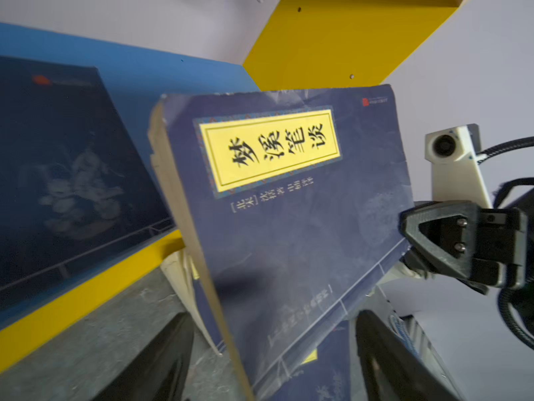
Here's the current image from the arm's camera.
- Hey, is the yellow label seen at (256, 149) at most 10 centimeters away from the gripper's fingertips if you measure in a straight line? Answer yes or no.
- yes
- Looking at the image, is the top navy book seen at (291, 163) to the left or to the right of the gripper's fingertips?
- right
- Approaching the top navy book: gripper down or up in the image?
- up
